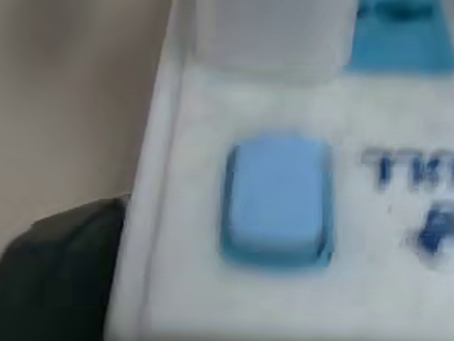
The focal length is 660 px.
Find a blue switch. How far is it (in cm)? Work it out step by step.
Location: (276, 203)
Edges: (222, 199), (331, 199)
Size in pixels = 331 − 222 = 109 px
Real size ≈ 1.3 cm
Depth = focal length × real size / size in pixels = 660 × 1.3 / 109 = 7.9 cm
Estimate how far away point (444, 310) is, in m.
0.075
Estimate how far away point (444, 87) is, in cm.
9.9
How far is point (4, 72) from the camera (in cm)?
14.3
